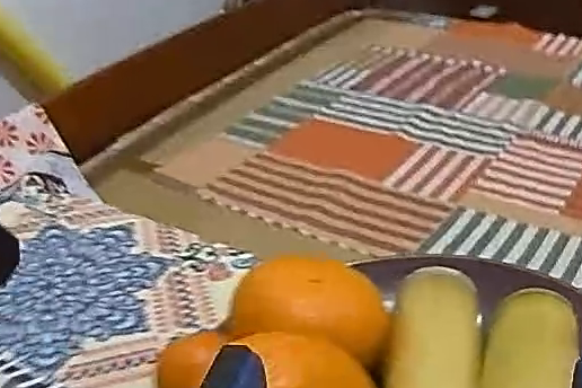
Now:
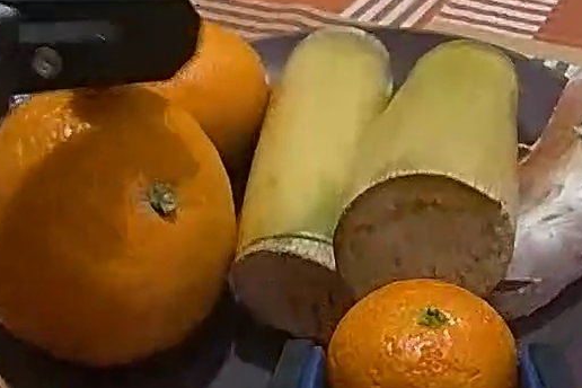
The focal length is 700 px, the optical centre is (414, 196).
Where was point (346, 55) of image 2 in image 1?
[447, 294]
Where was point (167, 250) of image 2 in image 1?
out of view
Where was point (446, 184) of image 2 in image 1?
out of view
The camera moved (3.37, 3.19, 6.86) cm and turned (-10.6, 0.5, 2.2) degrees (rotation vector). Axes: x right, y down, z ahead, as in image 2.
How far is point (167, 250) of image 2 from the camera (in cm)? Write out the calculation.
Same point in image 1: out of view, so can't triangulate
Depth by eye: about 13.9 cm
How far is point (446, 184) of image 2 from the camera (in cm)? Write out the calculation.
Same point in image 1: out of view, so can't triangulate
Depth by eye: about 12.8 cm
